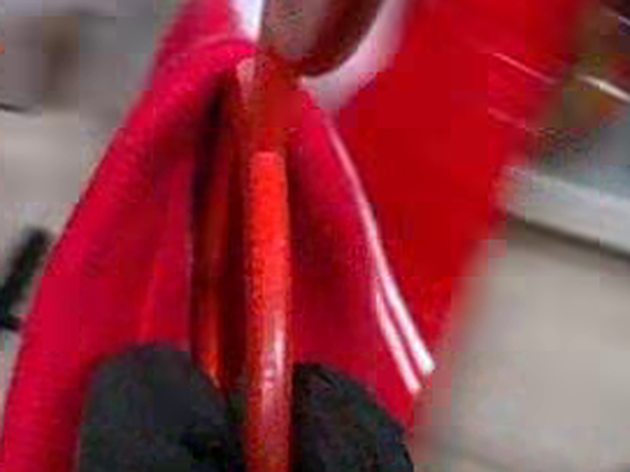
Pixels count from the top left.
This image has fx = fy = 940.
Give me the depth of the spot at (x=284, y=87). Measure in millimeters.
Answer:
About 83 mm from the camera.
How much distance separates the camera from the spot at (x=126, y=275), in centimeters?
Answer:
Its depth is about 11.0 cm.
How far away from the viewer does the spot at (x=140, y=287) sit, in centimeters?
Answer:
11.1 cm, roughly.
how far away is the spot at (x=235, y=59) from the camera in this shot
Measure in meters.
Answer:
About 0.107 m from the camera.
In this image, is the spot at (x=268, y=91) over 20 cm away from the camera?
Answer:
No.
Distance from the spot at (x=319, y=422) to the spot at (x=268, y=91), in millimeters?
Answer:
Roughly 29 mm in a straight line.
